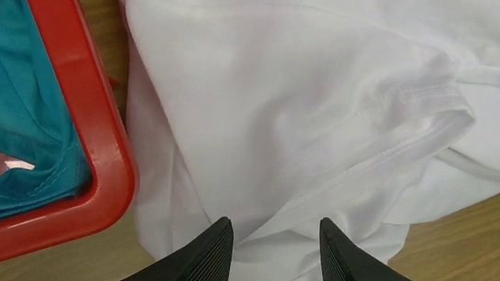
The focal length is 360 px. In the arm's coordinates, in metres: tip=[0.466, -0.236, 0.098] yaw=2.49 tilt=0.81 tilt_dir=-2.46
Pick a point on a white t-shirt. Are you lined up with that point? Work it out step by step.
White t-shirt: at (314, 94)
Where the gripper would land if it went straight down: (258, 209)
Error right in the picture ≈ 0.031 m
Error up in the picture ≈ 0.060 m
Picture right, in the arm's axes = (cos(yaw), sin(yaw)) = (cos(2.49), sin(2.49)) = (-0.795, 0.606)
Picture up, in the arm's axes = (-sin(yaw), cos(yaw)) = (-0.606, -0.795)
Move = error right × picture right + error up × picture up = 0.031 × (-0.795, 0.606) + 0.060 × (-0.606, -0.795) = (-0.061, -0.029) m
New position = tip + move = (0.466, -0.236) + (-0.061, -0.029) = (0.405, -0.265) m
Distance to move = √((-0.061)² + (-0.029)²) = 0.068 m
Lined up (within 0.02 m)? 0.068 ≥ 0.02, so no
